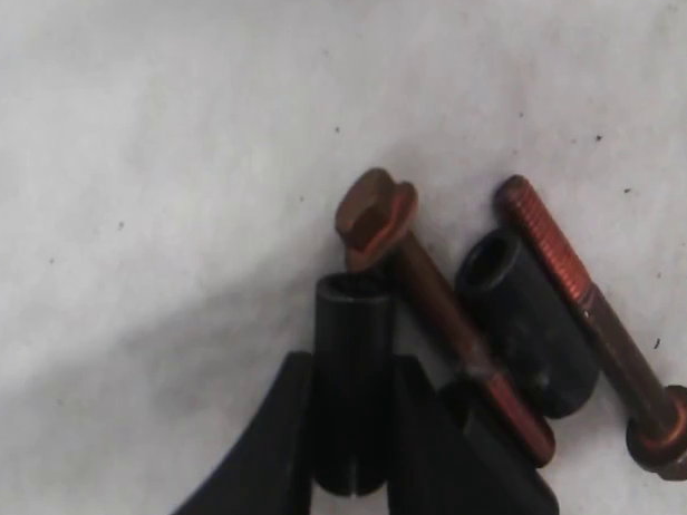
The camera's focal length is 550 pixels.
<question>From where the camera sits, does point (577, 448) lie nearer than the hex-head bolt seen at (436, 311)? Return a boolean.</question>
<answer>False</answer>
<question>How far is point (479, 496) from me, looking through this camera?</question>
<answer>7.7 centimeters.</answer>
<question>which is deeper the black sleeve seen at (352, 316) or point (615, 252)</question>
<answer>Point (615, 252).</answer>
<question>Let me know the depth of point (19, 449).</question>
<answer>11.5 centimeters.</answer>
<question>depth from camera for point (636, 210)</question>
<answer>12.9 centimeters.</answer>
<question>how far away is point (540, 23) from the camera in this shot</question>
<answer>11.5 centimeters.</answer>
